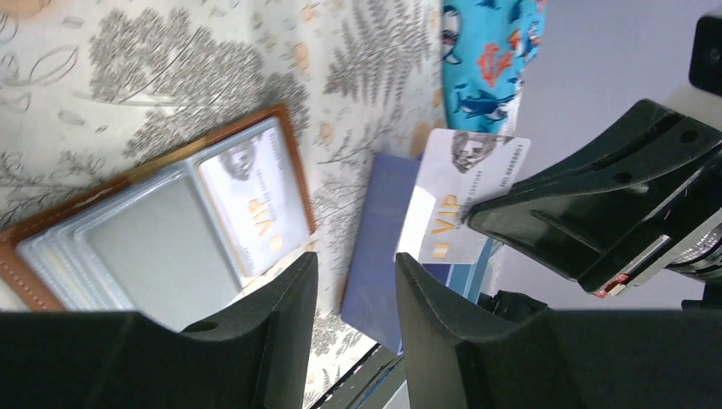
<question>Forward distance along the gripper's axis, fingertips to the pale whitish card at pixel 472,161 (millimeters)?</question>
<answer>~57 millimeters.</answer>
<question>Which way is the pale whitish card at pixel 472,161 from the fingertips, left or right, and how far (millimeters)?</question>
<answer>59 millimeters to the right.</answer>
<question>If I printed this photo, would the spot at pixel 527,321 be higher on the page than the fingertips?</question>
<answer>No.</answer>
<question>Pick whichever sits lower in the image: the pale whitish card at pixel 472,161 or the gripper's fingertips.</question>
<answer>The gripper's fingertips.</answer>
